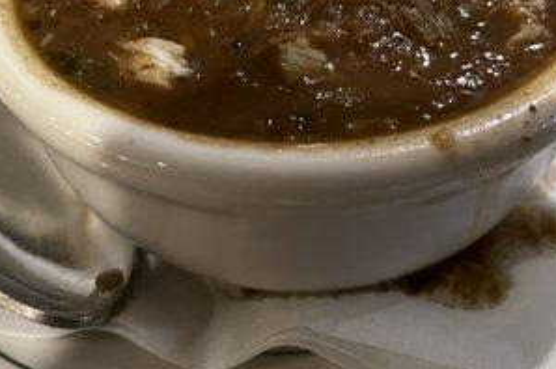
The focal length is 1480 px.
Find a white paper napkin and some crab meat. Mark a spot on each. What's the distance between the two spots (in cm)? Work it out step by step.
White paper napkin: at (396, 327), depth ≈ 25.2 cm
Crab meat: at (155, 62), depth ≈ 25.9 cm
Gap across the image ≈ 6.1 cm
Depth gap = 25.9 - 25.2 = 0.7 cm
Total distance = √(gap across the image² + depth gap²) = √(6.1² + 0.7²) = 6.1 cm
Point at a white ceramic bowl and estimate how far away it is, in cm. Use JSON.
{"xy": [305, 179], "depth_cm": 23.4}
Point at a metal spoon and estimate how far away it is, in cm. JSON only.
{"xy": [8, 170], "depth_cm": 29.1}
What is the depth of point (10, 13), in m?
0.28
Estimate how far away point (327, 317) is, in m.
0.25
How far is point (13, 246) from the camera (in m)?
0.27
